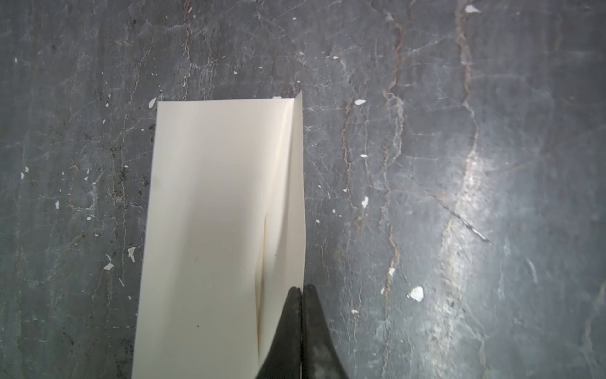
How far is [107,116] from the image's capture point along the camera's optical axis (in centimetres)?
17.9

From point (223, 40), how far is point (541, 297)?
244 millimetres

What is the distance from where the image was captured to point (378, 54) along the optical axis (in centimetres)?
13.4

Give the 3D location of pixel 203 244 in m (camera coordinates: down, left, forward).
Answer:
(0.043, 0.070, 0.150)

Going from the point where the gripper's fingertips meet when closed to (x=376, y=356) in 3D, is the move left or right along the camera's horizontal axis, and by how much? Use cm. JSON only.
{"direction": "right", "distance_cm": 4.4}

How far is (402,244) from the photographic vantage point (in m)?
0.123

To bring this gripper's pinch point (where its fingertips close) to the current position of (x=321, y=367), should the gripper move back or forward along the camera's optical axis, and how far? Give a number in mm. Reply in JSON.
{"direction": "back", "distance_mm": 32}

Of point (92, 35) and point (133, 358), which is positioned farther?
point (92, 35)

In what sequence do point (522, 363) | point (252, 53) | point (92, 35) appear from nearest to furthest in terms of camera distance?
point (522, 363)
point (252, 53)
point (92, 35)

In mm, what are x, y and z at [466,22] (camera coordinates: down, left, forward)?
(-86, -96, 124)

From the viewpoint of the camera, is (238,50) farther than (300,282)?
Yes

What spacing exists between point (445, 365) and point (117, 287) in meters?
0.228

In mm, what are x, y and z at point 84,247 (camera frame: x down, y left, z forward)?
(53, 181, 175)

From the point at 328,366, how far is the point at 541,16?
19.1cm

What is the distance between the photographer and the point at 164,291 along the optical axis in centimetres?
15.5

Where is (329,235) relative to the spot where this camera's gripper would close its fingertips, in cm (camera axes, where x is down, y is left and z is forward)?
(-1.8, -1.8, 3.9)

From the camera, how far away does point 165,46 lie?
0.561 ft

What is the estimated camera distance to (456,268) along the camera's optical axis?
0.117 m

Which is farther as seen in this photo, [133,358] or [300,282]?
[133,358]

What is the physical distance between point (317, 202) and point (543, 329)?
0.424 feet

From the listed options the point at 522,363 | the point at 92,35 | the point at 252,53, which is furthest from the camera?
the point at 92,35

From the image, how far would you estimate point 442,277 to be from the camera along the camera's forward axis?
118mm

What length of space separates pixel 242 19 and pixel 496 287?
22.6 centimetres

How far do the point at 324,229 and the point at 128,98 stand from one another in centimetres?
18.8

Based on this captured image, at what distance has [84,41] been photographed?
7.54 inches

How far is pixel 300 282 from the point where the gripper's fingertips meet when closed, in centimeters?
4.1

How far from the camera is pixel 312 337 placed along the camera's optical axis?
7.1cm
